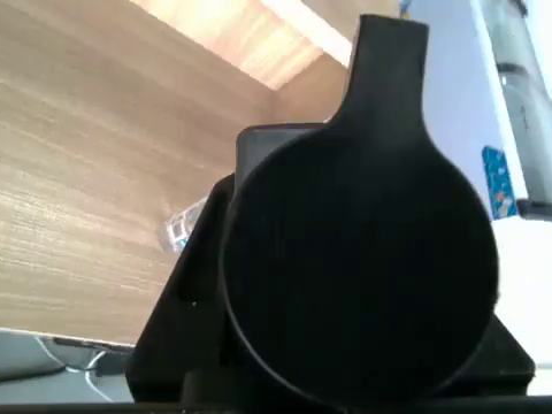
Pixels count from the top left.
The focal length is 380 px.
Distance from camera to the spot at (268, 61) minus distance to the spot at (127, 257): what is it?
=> By about 218 millimetres.
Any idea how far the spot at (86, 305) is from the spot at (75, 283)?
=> They're about 28 millimetres apart.
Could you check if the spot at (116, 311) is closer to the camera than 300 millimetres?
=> nope
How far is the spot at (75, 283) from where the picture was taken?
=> Approximately 419 millimetres.
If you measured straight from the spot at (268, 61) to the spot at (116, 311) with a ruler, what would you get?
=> My estimate is 489 millimetres.
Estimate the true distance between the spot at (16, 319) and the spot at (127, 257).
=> ~130 millimetres
